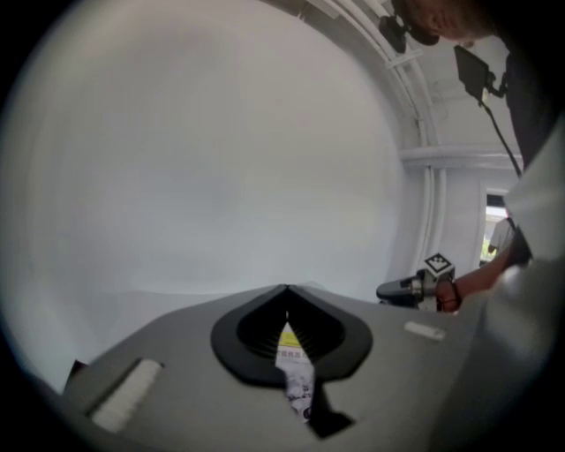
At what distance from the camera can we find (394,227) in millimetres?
1144

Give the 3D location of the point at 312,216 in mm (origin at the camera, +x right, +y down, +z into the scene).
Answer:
(125, -34, 573)

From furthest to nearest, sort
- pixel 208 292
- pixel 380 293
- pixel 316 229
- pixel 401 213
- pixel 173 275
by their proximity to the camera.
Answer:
pixel 401 213 > pixel 316 229 > pixel 208 292 > pixel 173 275 > pixel 380 293

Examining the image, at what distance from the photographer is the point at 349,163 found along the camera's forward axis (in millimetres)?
651

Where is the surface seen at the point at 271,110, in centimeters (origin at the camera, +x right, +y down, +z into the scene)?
(-4.4, -42.5, 40.9)

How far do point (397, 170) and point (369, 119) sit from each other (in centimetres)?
66.2

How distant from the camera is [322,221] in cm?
60.8

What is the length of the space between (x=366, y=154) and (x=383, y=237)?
0.735 m

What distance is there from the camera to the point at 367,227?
32.97 inches

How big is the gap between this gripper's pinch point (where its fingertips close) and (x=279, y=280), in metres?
0.466

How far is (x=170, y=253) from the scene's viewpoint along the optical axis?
33.2 cm

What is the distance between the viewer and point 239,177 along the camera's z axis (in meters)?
0.403

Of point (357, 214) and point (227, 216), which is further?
point (357, 214)

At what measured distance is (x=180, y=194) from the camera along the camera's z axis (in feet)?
1.069

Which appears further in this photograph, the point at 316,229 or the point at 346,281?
the point at 346,281

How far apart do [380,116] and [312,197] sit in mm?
1099

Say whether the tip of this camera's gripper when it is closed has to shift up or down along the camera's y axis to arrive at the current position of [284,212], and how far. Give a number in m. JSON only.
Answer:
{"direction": "up", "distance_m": 0.100}

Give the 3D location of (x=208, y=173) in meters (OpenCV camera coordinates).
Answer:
(-0.223, -0.153, 0.356)

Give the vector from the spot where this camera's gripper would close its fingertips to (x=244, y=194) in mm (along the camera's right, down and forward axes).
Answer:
(-133, -151, 311)

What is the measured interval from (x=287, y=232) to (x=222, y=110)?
492 mm

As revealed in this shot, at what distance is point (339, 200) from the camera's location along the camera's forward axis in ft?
2.131

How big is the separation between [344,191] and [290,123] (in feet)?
1.398

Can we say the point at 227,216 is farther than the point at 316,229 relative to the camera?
No

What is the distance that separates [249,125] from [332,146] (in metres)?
0.405

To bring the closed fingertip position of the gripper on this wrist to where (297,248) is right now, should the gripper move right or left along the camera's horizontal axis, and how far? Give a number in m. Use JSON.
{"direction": "right", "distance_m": 0.054}

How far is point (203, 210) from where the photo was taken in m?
0.366

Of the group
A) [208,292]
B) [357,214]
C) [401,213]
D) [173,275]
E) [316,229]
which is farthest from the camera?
[401,213]
